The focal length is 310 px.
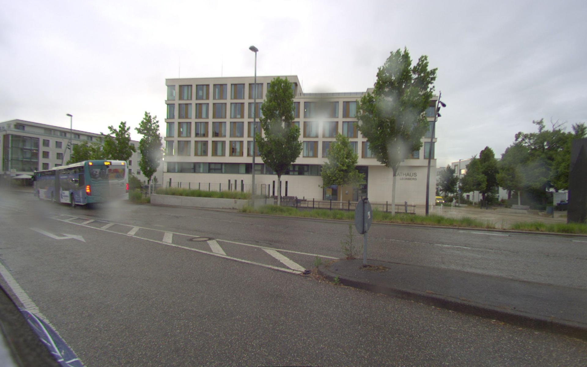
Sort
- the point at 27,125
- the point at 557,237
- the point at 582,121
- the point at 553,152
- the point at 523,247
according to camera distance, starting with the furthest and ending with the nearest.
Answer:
the point at 27,125 → the point at 553,152 → the point at 582,121 → the point at 557,237 → the point at 523,247

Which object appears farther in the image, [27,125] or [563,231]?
[27,125]

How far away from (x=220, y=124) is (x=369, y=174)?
27.2m

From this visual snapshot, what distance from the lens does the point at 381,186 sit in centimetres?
5134

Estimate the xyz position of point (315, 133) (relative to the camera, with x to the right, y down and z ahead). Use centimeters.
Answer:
(443, -808, 5177)

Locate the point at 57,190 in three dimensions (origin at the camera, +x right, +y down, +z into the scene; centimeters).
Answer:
(-1823, 62, 2404)

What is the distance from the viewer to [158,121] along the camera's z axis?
85.5 feet

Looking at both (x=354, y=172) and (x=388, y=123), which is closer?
(x=388, y=123)

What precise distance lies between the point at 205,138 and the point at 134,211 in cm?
3655

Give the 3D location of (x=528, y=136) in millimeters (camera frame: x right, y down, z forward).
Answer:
(41729, -7731, 53138)

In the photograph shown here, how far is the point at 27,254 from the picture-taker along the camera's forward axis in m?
6.94

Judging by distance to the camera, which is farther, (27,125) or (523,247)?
(27,125)

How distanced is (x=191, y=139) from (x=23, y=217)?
4047 cm

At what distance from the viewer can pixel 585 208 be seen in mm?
17572

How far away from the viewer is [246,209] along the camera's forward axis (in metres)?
17.9

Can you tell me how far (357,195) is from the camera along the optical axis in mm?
54292

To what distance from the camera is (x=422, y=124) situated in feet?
45.4

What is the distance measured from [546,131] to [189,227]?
61988 mm

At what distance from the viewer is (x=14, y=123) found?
2994 inches

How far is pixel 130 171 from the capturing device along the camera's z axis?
66.8ft

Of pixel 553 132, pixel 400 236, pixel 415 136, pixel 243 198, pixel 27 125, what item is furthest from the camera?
pixel 27 125

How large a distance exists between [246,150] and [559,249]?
4837cm

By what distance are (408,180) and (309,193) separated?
54.0 feet
